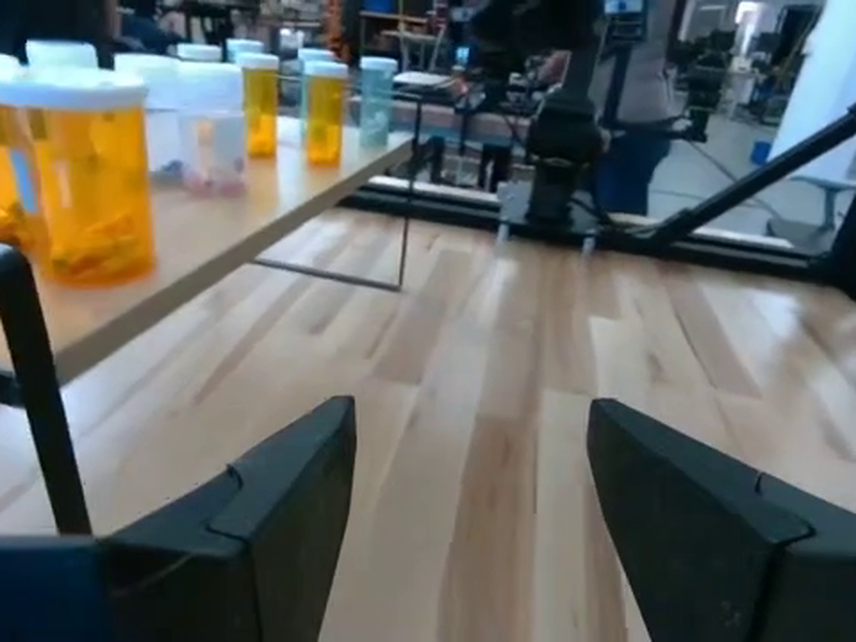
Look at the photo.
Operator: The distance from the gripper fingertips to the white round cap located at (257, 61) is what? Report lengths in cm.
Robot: around 33.3 centimetres
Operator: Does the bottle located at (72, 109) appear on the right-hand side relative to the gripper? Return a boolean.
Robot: false
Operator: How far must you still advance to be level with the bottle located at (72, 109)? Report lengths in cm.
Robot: around 8.2 centimetres
